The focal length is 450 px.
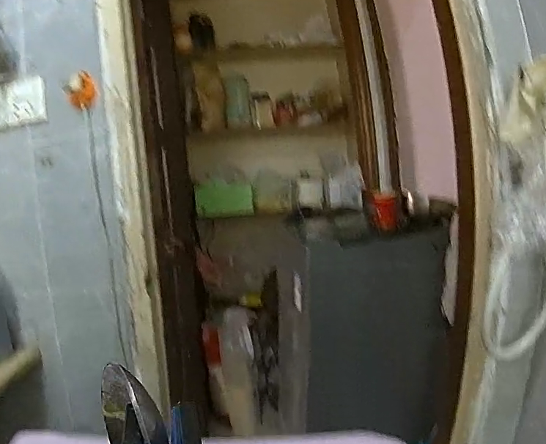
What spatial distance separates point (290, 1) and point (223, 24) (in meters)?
0.365

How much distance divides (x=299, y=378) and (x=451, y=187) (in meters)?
0.777

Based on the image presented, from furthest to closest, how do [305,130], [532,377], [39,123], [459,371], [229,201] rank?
[305,130], [229,201], [459,371], [532,377], [39,123]

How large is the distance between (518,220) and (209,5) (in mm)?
1862

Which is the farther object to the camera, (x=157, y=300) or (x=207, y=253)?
(x=207, y=253)

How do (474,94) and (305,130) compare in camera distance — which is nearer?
(474,94)

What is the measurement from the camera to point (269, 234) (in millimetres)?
2116

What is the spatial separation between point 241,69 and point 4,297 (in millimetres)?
1655

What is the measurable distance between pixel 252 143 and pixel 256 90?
0.262m

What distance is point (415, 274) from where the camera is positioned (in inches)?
48.43

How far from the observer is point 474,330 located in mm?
895

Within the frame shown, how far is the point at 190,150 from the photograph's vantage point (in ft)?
6.935

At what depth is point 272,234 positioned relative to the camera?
83.26 inches

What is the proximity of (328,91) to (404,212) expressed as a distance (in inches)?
38.45

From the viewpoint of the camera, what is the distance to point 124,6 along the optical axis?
0.784m

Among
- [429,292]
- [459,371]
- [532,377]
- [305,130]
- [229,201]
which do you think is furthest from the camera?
[305,130]

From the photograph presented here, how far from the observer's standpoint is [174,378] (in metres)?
0.924

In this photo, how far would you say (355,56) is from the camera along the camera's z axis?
197.9 cm

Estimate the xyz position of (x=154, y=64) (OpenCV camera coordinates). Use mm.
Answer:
(-399, -590, 1548)

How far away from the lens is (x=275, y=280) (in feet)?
5.916

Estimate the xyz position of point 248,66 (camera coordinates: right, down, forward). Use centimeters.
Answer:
(-8.3, -76.1, 212.3)

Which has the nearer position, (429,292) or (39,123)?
(39,123)

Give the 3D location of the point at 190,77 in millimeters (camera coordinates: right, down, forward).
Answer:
(-347, -681, 2010)
